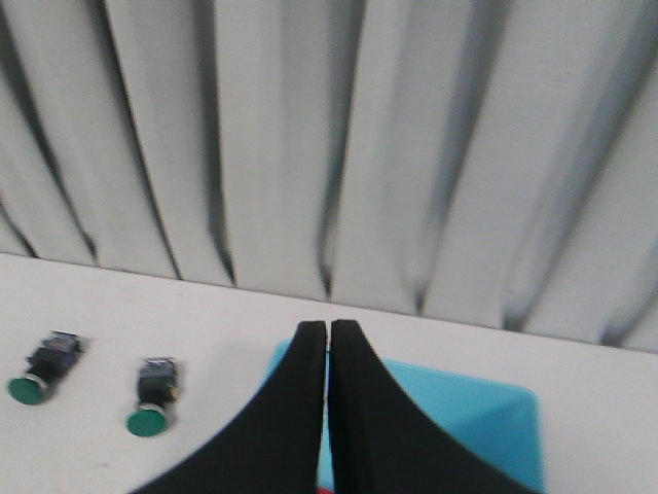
more remote of the surface at (162, 76) and the surface at (373, 447) ... surface at (162, 76)
line length the surface at (373, 447) to the surface at (162, 76) (centimetres) ... 47
the surface at (484, 233) distance from lens (centimetres) ... 52
3D distance between the surface at (616, 30) and the surface at (574, 228) (centimetres) ... 20
camera-to-surface at (474, 265) distance (centimetres) ... 56
distance from camera to the surface at (574, 228) (centimetres) ... 52
the surface at (128, 74) depth estimate (centimetres) ... 47
